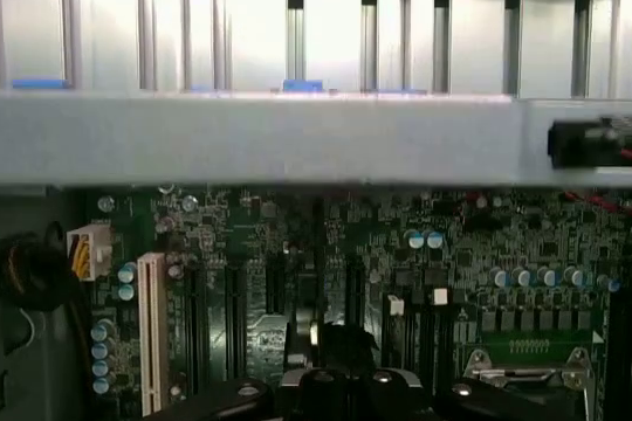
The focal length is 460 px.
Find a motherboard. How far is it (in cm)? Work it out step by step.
Location: (489, 285)
Edge pixels: (92, 303), (608, 306)
Size in the image = √((608 - 92)² + (306 - 303)²) = 516 px
Physical size ≈ 27.2 cm
Depth = focal length × physical size / size in the image = 460 × 27.2 / 516 = 24.2 cm
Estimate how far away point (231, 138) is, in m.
0.08
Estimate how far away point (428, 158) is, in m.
0.09
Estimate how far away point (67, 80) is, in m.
0.24
